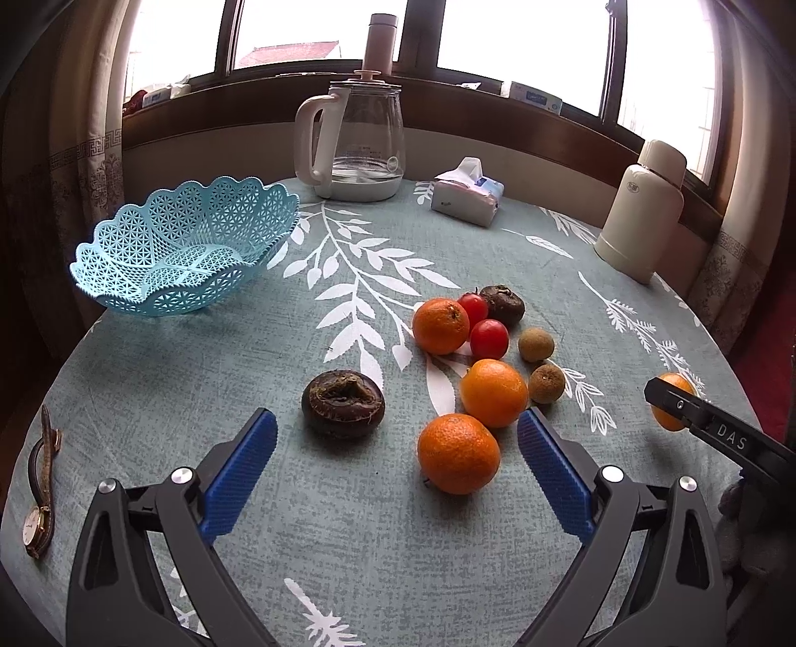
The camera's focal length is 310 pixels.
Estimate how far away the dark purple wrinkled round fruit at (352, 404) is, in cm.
16.1
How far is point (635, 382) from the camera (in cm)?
21.3
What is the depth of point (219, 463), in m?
0.073
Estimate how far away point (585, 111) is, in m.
0.562
